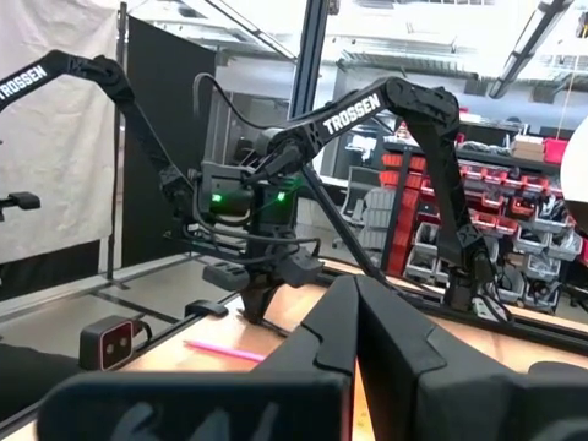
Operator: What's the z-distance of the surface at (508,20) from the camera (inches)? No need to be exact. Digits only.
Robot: 132
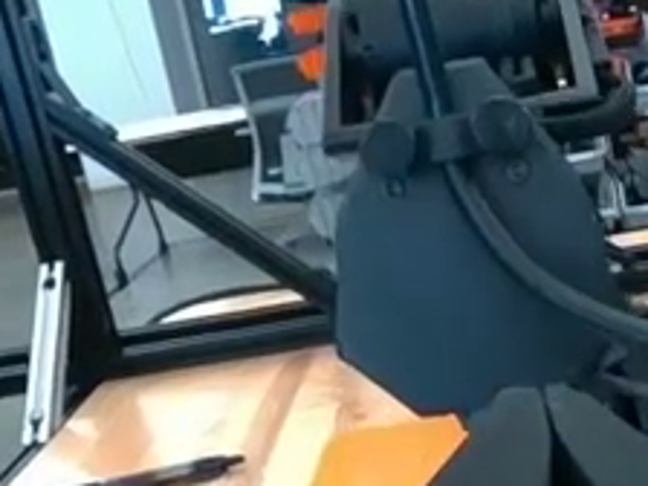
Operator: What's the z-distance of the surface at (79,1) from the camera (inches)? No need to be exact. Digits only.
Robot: 190
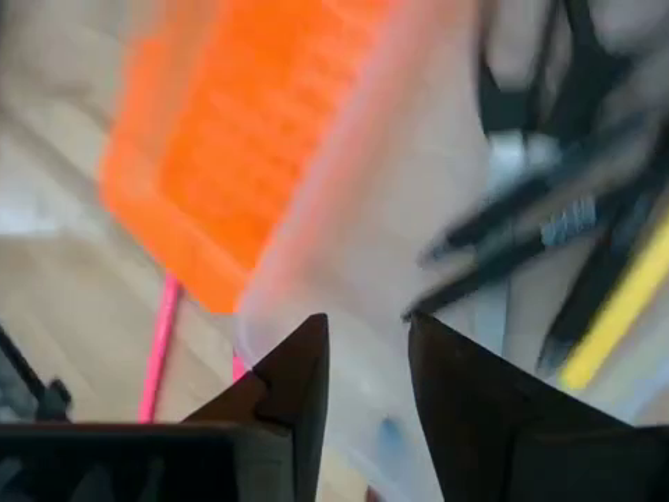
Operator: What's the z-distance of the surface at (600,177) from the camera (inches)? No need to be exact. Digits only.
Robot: 6
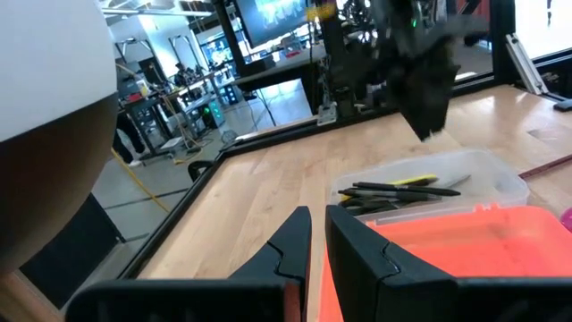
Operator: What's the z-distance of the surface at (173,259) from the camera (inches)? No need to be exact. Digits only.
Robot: 19
